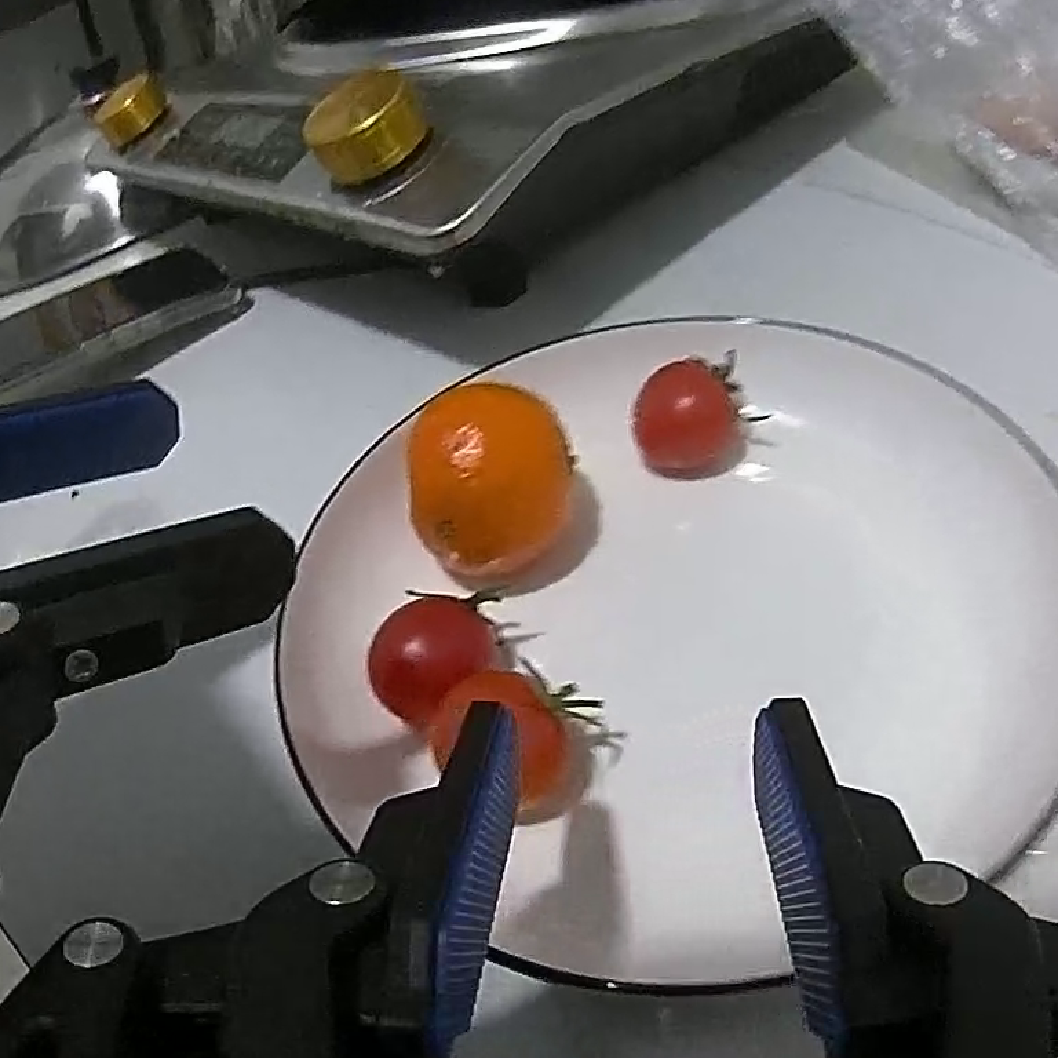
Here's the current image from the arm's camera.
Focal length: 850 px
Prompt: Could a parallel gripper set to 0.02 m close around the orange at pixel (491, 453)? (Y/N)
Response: N

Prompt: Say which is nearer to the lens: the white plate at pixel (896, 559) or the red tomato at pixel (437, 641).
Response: red tomato

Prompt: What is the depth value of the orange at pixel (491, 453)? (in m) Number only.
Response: 0.184

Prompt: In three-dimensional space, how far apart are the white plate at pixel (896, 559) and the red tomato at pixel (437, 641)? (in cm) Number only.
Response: 11.0

